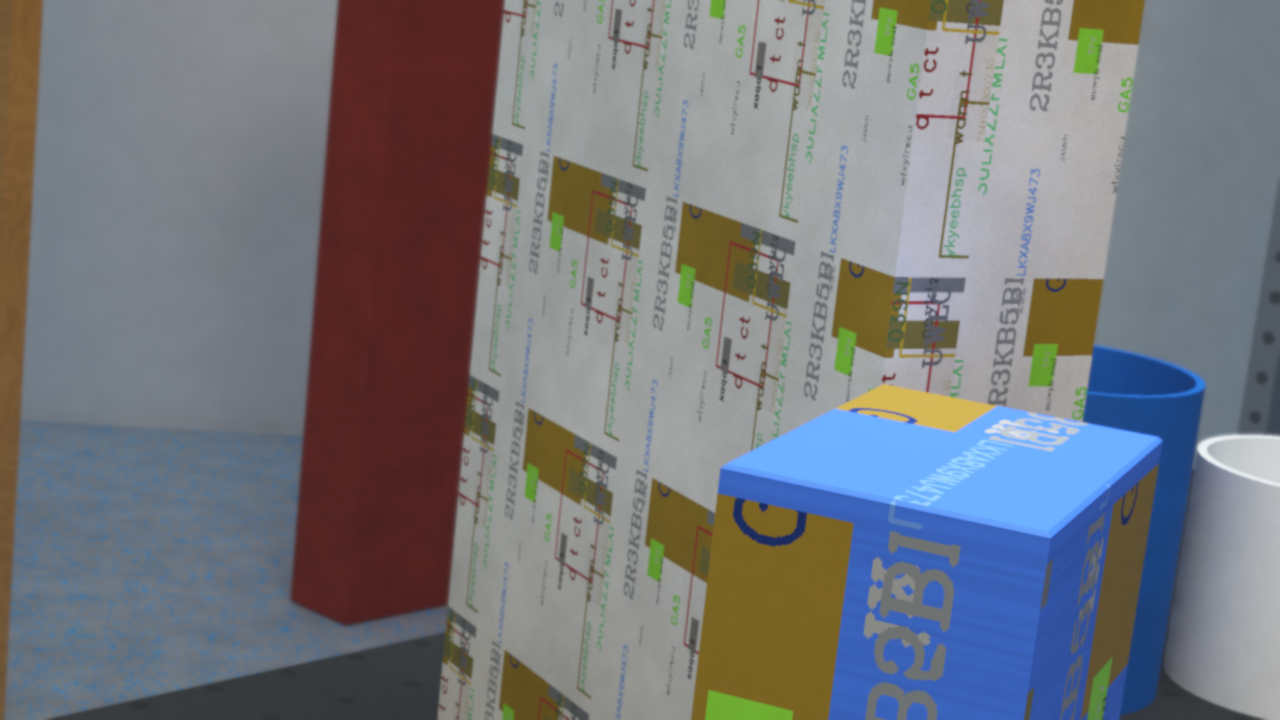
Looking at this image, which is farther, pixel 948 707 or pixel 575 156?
pixel 575 156

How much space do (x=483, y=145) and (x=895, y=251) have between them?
2571mm

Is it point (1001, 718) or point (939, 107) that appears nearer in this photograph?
point (1001, 718)

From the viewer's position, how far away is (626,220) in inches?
24.28

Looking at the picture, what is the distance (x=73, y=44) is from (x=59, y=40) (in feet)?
0.073

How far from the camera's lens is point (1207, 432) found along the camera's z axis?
4.306m

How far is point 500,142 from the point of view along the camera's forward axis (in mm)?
680

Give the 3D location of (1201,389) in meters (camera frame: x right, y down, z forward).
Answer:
(0.189, 0.010, 0.809)

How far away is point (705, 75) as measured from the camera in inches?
22.91

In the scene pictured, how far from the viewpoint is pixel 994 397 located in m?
0.535

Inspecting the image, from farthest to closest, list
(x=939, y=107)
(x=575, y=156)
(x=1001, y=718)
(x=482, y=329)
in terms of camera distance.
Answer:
(x=482, y=329), (x=575, y=156), (x=939, y=107), (x=1001, y=718)

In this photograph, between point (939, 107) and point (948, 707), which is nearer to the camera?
point (948, 707)

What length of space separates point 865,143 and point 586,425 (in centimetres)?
14.5

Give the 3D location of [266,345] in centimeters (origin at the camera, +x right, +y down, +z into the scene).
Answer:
(-61.3, -2.4, 394.7)

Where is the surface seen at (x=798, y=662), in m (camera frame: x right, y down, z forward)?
(0.028, 0.054, 0.428)

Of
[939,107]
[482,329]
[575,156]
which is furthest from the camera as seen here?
[482,329]

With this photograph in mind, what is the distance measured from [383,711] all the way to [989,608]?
14.44 inches

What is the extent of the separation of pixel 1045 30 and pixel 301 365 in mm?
3508

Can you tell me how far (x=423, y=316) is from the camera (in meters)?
3.050

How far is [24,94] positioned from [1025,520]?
82.72 inches

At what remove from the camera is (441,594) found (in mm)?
3184

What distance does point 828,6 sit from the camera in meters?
0.535

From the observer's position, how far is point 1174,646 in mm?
858
